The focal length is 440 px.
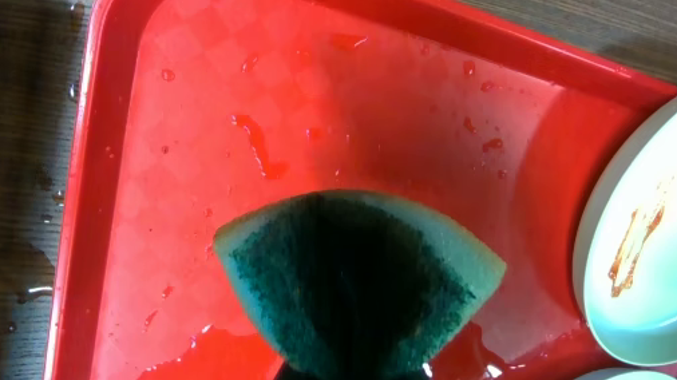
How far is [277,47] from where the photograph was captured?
0.170m

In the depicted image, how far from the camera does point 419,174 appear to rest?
20.2 cm

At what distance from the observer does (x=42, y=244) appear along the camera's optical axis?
0.168m

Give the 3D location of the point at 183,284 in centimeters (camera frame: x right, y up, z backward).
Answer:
(-6.5, -4.0, -18.5)

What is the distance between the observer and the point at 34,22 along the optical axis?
5.88 inches

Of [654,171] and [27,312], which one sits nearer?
[27,312]

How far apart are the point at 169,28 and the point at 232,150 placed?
0.163 ft

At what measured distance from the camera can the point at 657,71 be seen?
0.229 m

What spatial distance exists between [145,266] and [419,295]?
5.87 inches

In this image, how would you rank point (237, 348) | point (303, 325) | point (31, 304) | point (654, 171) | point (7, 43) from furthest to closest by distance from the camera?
point (654, 171), point (237, 348), point (31, 304), point (7, 43), point (303, 325)

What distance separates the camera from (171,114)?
166 millimetres

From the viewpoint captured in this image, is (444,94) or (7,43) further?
(444,94)

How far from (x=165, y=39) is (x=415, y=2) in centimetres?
9.5

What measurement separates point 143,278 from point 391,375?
0.473 ft

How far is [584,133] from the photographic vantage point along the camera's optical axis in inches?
8.76

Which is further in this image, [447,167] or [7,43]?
[447,167]

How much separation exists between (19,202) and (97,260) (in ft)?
0.110

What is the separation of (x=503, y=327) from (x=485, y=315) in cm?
1.7

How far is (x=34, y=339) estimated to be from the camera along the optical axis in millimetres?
176

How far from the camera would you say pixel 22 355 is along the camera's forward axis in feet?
0.580

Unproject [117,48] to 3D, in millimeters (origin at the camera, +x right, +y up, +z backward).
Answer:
(-75, 48, -149)

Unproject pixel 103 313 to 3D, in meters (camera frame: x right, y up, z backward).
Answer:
(-0.095, -0.050, -0.179)

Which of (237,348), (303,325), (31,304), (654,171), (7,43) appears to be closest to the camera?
(303,325)
